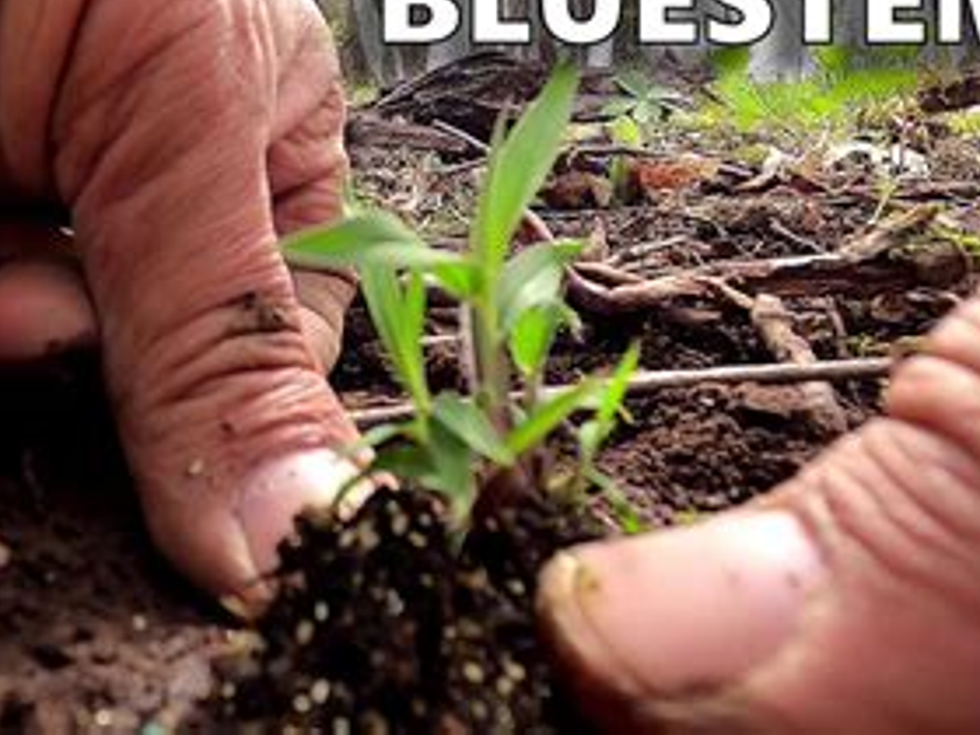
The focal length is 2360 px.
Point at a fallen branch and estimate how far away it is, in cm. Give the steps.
Location: (684, 379)
Opposite edges: (348, 414), (887, 365)
Span in pixels = √((887 − 348)² + (414 − 365)²) = 541 px
Physical span ≈ 8.0 cm
Depth = focal length × physical span / span in pixels = 2360 × 8.0 / 541 = 34.9 cm
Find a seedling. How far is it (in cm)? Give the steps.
Location: (488, 330)
Opposite edges: (460, 537), (498, 124)
Span in pixels = √((498 − 460)² + (537 − 124)²) = 415 px
Physical span ≈ 4.7 cm
Depth = focal length × physical span / span in pixels = 2360 × 4.7 / 415 = 26.7 cm
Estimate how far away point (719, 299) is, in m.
0.420
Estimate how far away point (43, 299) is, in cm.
31.5
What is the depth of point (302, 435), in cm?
30.1
